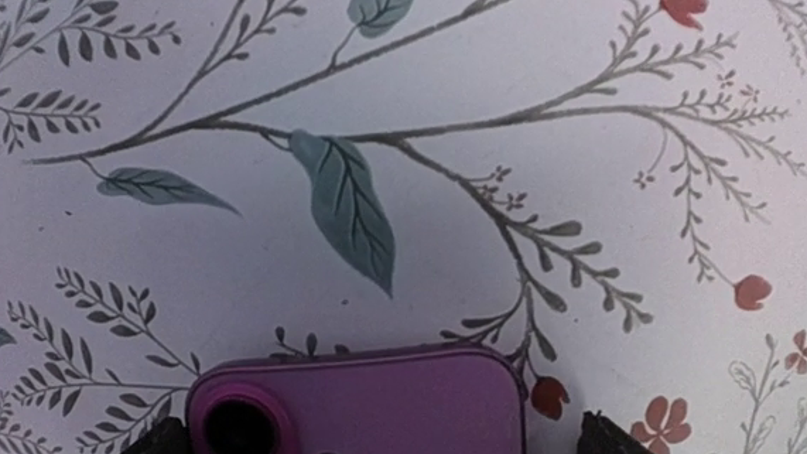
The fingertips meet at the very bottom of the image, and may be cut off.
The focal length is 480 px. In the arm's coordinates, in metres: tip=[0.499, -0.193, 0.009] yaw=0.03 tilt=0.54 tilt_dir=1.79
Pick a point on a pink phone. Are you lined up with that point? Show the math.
Pink phone: pixel (382, 451)
Spot straight below the gripper: (384, 449)
Gap right in the image ≈ 0.000 m
Gap up in the image ≈ 0.001 m
Image right, in the arm's axes = (cos(yaw), sin(yaw)) = (cos(0.03), sin(0.03)) = (1.000, 0.030)
Image up, in the arm's axes = (-sin(yaw), cos(yaw)) = (-0.030, 1.000)
Move = gap right · image right + gap up · image up = 0.000 · (1.000, 0.030) + 0.001 · (-0.030, 1.000) = (0.000, 0.001) m
Goal = tip + move = (0.499, -0.193) + (0.000, 0.001) = (0.499, -0.192) m
Length of the move = √(0.000² + 0.001²) = 0.001 m
Lined up (within 0.02 m)? 0.001 < 0.02, so yes
